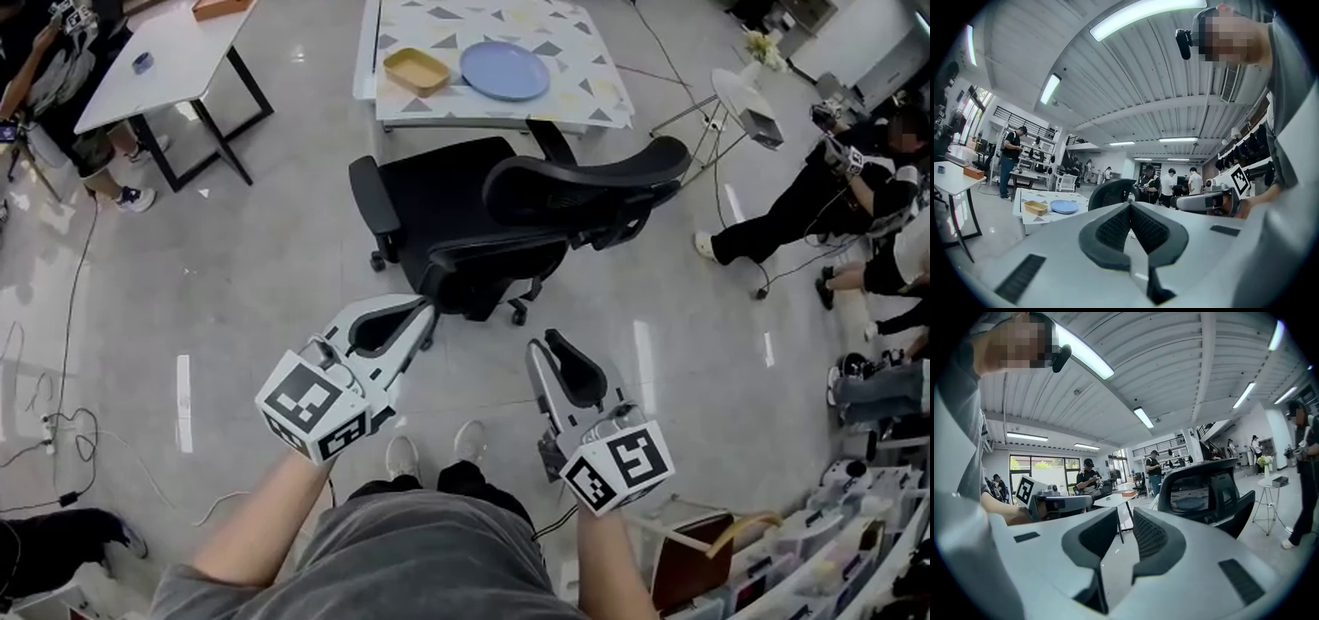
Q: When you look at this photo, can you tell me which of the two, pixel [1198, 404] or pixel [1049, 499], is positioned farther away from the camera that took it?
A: pixel [1198, 404]
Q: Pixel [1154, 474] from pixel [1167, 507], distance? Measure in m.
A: 2.47
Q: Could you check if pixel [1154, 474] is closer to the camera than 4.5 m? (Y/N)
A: Y.
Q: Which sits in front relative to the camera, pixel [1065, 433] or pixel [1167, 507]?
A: pixel [1167, 507]
